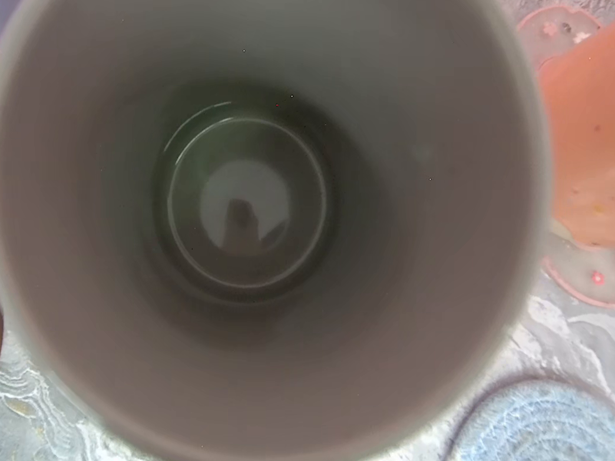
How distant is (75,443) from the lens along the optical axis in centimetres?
18.0

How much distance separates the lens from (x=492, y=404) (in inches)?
8.47

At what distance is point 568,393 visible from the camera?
0.223 m

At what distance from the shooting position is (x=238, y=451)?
56 millimetres

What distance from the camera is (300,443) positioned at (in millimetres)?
59

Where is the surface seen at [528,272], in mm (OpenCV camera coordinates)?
(29, 5, 59)

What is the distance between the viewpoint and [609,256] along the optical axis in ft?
0.780

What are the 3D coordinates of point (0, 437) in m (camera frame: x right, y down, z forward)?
(-0.142, 0.089, 0.173)

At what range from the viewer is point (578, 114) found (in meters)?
0.166

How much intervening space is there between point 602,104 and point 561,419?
0.142 metres

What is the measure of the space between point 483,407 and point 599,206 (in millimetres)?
102

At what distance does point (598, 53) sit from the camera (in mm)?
161

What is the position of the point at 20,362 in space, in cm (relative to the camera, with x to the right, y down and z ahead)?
(-13.6, 5.9, 17.6)

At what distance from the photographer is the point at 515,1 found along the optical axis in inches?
9.47
